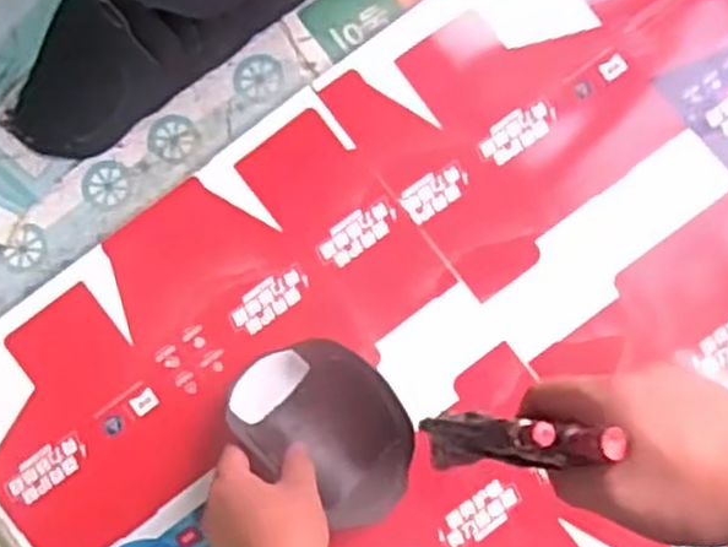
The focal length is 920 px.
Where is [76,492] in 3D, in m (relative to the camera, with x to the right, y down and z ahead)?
(-0.220, 0.167, 0.668)

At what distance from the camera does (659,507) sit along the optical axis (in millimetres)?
411

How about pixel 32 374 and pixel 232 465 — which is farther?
pixel 32 374

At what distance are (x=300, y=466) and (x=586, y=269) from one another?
0.937 ft

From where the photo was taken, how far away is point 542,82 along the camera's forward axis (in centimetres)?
78.6

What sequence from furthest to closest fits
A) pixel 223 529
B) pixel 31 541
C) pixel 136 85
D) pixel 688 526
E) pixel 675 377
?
pixel 136 85 > pixel 31 541 > pixel 223 529 > pixel 675 377 > pixel 688 526

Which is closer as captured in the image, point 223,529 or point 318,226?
point 223,529

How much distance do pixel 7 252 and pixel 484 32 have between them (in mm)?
418

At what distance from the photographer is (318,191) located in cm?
74.3

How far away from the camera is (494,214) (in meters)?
0.76

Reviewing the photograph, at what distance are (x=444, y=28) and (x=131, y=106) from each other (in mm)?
254

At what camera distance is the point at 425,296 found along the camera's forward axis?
2.396 ft

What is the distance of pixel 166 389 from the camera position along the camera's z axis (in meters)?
0.69

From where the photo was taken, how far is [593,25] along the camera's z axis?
2.640 ft

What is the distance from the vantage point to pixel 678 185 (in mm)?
774

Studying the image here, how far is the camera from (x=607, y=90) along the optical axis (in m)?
0.79

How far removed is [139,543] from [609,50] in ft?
1.77

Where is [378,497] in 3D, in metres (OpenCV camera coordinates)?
(0.009, 0.160, 0.648)

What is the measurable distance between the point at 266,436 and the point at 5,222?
283 mm

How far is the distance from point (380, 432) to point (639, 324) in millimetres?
224

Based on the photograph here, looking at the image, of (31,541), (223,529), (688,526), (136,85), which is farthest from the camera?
(136,85)

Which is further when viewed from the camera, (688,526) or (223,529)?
(223,529)

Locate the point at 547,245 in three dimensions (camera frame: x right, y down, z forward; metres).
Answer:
(0.139, -0.017, 0.755)
